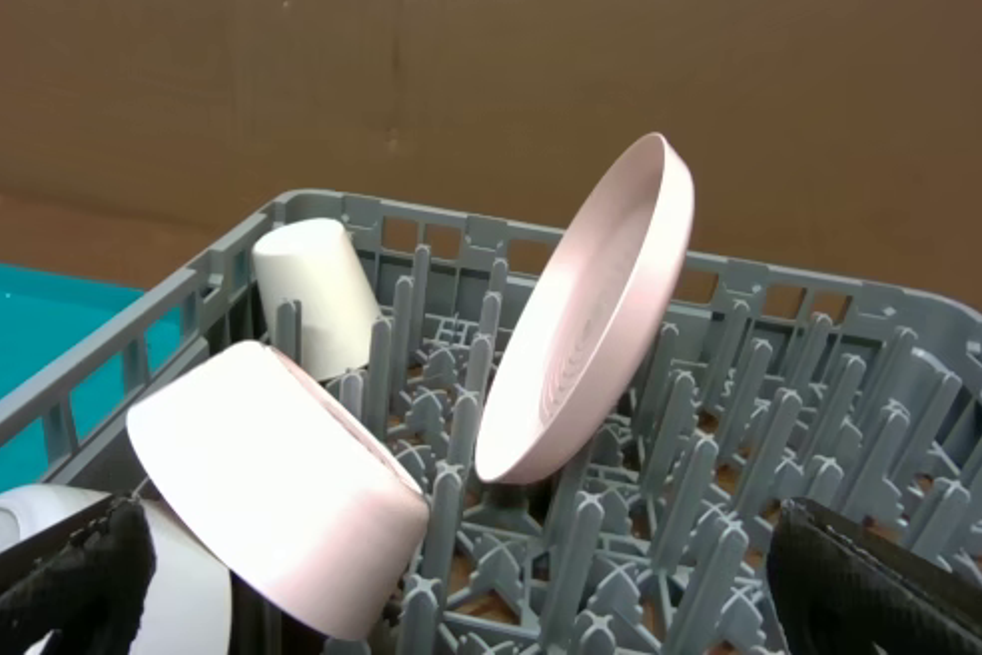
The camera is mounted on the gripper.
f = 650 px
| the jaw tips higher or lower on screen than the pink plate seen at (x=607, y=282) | lower |
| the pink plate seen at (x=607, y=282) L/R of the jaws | right |
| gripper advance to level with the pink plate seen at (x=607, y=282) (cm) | 25.3 |
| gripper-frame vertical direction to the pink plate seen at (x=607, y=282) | down |
